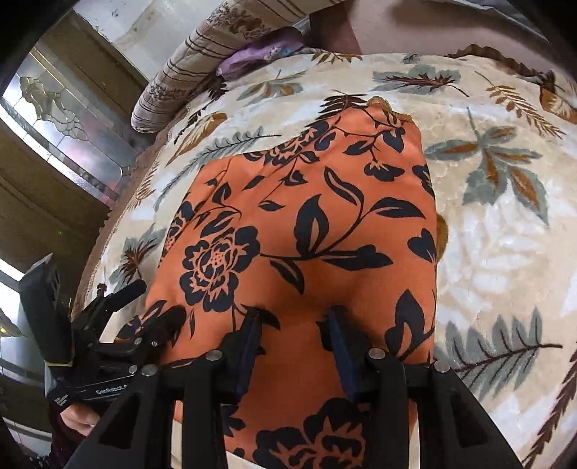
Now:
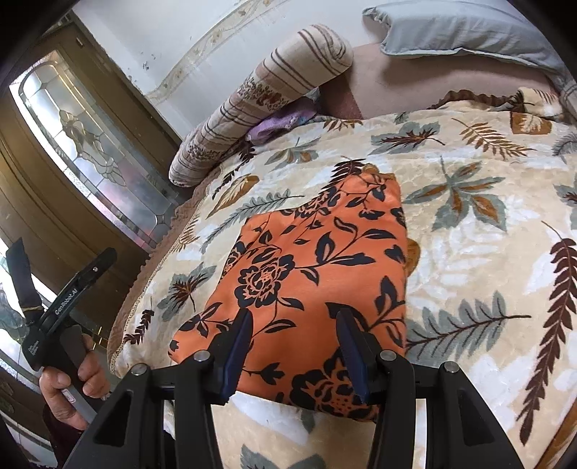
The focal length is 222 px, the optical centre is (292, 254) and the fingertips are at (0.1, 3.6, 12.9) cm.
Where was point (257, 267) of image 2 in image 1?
[208, 242]
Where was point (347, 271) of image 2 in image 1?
[350, 277]
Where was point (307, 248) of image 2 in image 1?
[280, 220]
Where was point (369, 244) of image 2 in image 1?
[384, 227]
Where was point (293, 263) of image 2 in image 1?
[258, 245]
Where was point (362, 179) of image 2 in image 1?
[369, 115]
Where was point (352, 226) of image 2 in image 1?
[355, 189]
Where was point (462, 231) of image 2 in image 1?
[500, 211]
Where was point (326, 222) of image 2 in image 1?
[312, 175]
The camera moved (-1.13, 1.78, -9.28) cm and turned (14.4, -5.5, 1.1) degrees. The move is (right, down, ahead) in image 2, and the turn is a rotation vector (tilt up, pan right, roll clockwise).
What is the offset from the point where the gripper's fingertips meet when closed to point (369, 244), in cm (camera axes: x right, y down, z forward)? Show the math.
Same point in image 1: (384, 227)
Lens distortion: small
Without the rotation = (384, 227) rotated by (-14.4, 5.5, -1.1) degrees = (410, 281)
Shift in x = 410 - 369 = 41 px
Pixels from centre = 410 - 292 = 118 px
Depth = (focal length · move right - pixels from centre · move ahead) / shift = (222 · (-1.13) - 118 · (-9.28)) / 41 = (-250.86 - (-1095.04)) / 41 = 844.18 / 41 = 20.6 cm
Right of the camera ≈ 7.5 cm
Down from the camera ≈ -1.0 cm
Offset = (right, down, depth) - fingertips = (7.5, -1.0, 20.6) - (0.1, 3.6, 12.9) = (7.4, -4.6, 7.7) cm
If I closed now, would that point be between the fingertips? no
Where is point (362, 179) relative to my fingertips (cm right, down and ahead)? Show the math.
Same point in image 1: (369, 115)
Lens distortion: too large to triangulate
Depth ≈ 25.9 cm
Right of the camera ≈ 8.9 cm
Down from the camera ≈ -9.5 cm
Offset = (right, down, depth) - fingertips = (8.9, -9.5, 25.9) - (0.1, 3.6, 12.9) = (8.8, -13.1, 13.0) cm
If I closed now, would that point be between the fingertips? no
